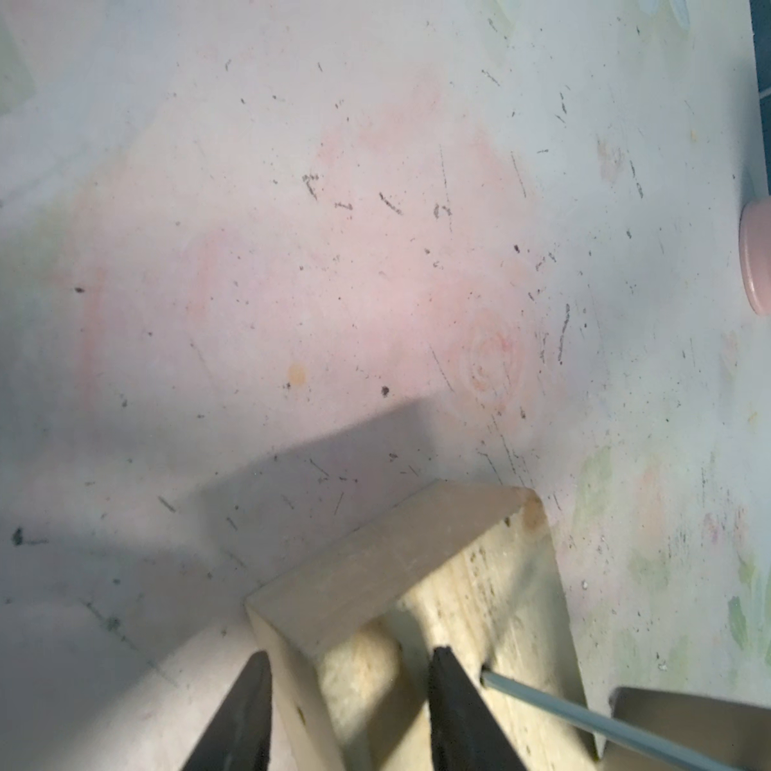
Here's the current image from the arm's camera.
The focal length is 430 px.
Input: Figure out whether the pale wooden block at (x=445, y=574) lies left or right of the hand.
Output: right
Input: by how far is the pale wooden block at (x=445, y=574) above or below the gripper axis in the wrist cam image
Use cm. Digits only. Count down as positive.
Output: -1.4
